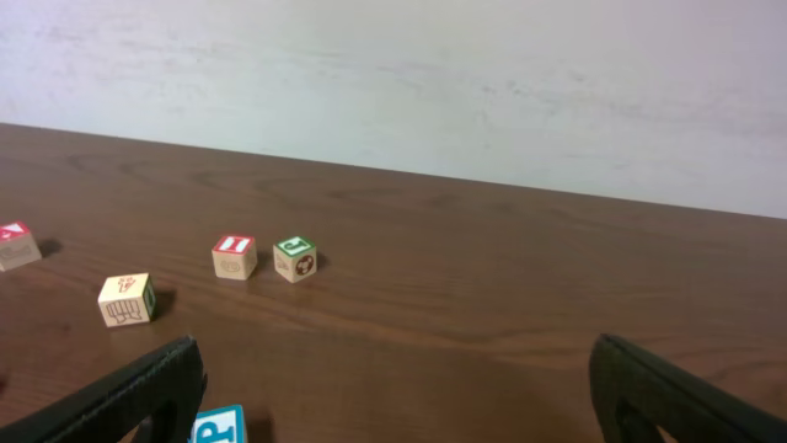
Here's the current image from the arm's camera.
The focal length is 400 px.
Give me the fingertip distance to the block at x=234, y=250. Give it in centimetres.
30.5
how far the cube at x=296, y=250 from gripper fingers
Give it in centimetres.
29.1
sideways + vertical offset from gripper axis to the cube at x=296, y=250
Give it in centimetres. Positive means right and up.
(-8.8, -11.0)
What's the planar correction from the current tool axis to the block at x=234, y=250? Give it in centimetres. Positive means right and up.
(-14.4, -10.6)
